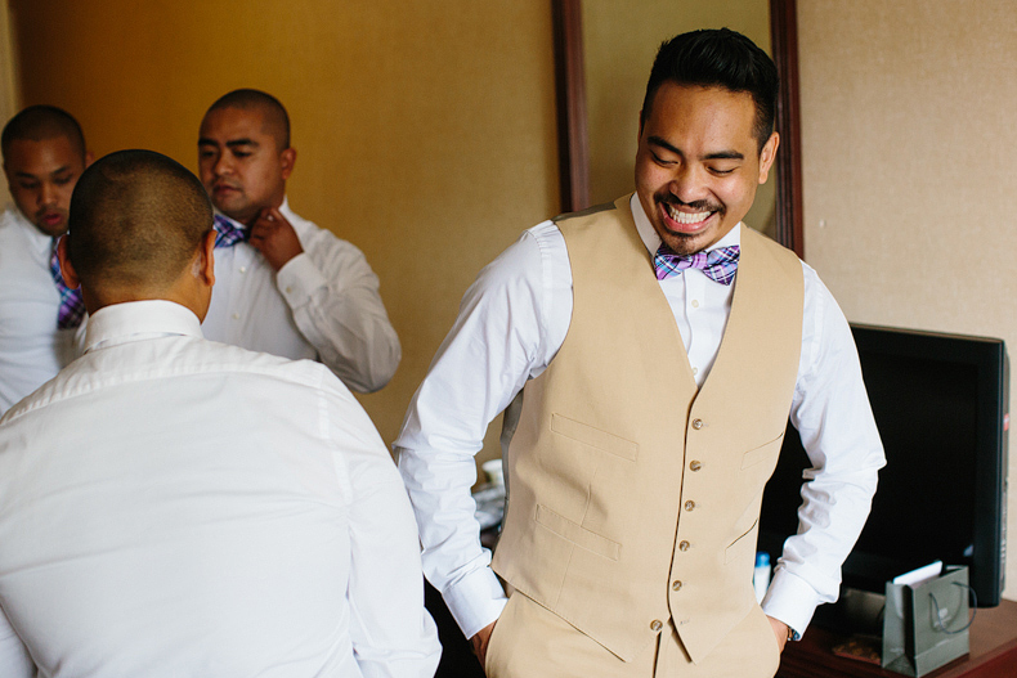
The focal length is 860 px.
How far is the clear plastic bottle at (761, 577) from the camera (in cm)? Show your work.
Edges: (764, 551), (759, 603)
Real span ≈ 11.3 cm
Span in the image = √((764 - 759)² + (603 - 551)²) = 52 px
Depth = focal length × real span / span in the image = 860 × 11.3 / 52 = 186.9 cm
